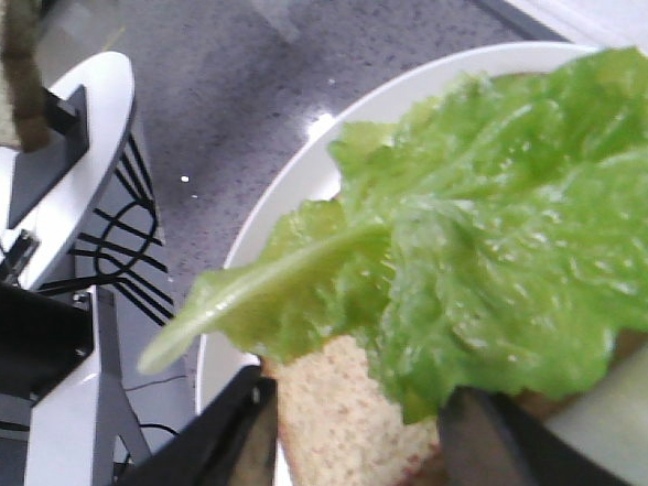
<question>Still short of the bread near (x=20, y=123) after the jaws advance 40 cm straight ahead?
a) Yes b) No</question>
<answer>b)</answer>
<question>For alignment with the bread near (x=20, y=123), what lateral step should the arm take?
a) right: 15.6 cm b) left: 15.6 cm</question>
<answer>b)</answer>
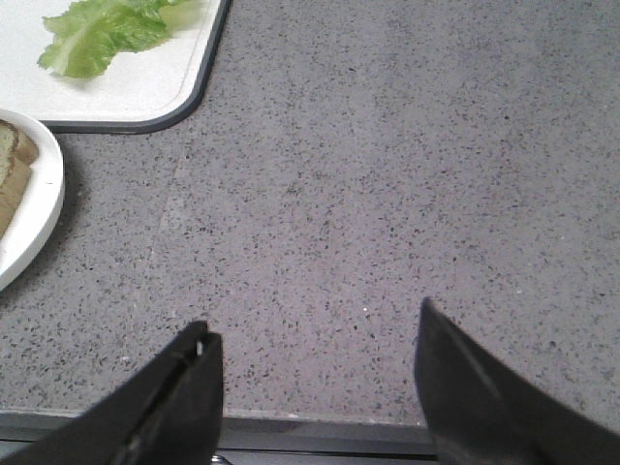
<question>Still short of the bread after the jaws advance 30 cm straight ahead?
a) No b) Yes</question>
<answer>a)</answer>
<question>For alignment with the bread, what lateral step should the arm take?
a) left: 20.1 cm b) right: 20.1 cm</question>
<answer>a)</answer>
